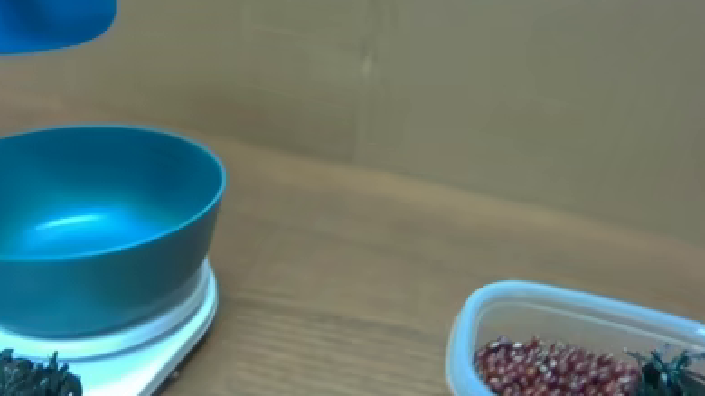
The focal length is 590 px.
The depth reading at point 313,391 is 34.9 cm.
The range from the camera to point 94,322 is 29.9 cm.
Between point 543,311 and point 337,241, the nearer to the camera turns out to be point 543,311.
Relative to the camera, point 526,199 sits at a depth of 61.4 cm.
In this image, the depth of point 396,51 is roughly 59.5 cm.
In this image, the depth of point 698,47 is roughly 51.7 cm.
